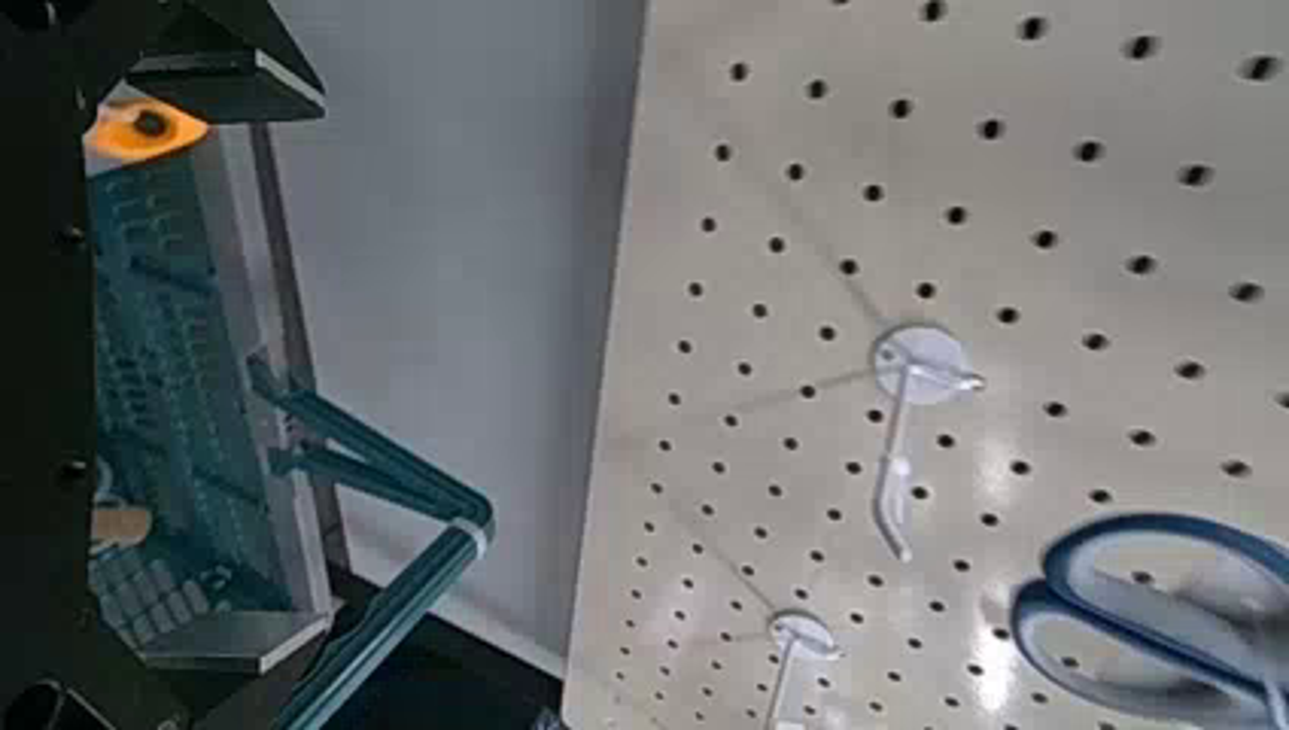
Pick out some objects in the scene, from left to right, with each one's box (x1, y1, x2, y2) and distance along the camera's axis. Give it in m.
- orange plastic object: [88, 100, 210, 161], 0.197 m
- white pegboard: [565, 0, 1289, 730], 0.207 m
- white pegboard hook: [766, 611, 842, 730], 0.347 m
- white pegboard hook: [873, 325, 985, 563], 0.252 m
- blue-handled scissors: [1012, 514, 1289, 730], 0.165 m

